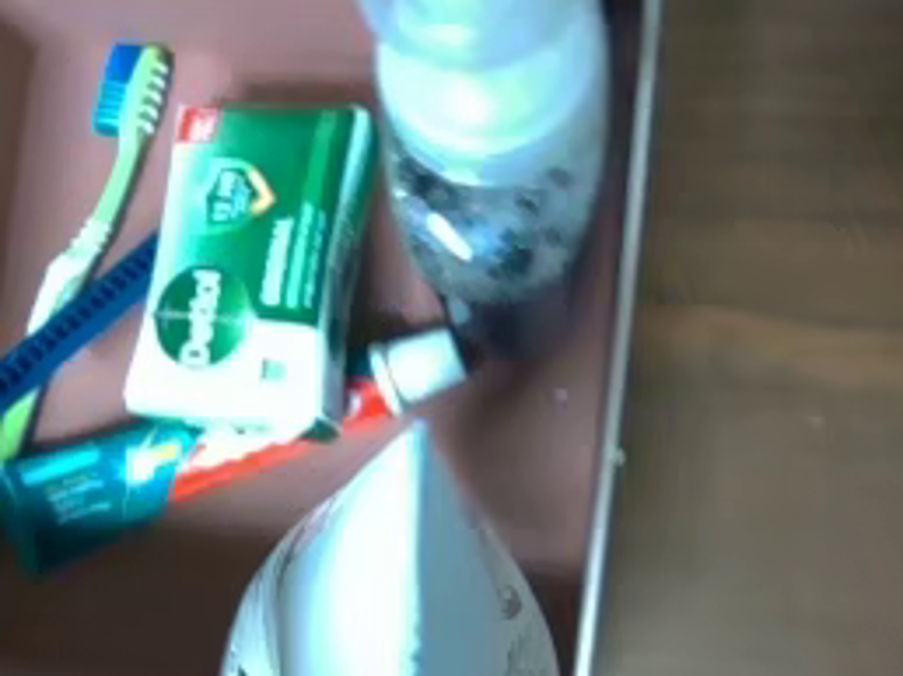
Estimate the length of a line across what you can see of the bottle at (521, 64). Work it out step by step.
Real size ≈ 4.2 cm
Edge pixels: (380, 89), (608, 50)
Apparent size = √((608 − 380)² + (89 − 50)²) = 231 px
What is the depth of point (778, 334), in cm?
31.6
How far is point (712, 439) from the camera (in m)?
0.32
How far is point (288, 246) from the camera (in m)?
0.29
